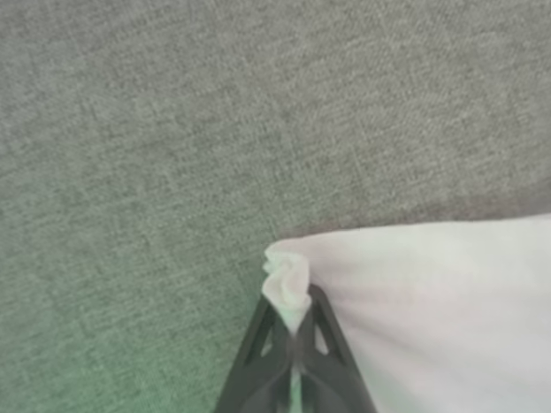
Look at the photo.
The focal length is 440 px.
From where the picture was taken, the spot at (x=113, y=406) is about 10.2 cm away.
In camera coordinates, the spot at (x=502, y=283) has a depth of 10.0 cm.
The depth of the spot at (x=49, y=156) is 10.6 cm.
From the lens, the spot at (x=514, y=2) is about 10.1 cm away.
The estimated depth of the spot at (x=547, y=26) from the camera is 10.0 cm.
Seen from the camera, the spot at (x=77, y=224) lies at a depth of 10.5 cm.
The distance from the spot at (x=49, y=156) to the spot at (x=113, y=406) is 6.1 cm.
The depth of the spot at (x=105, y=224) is 10.4 cm.
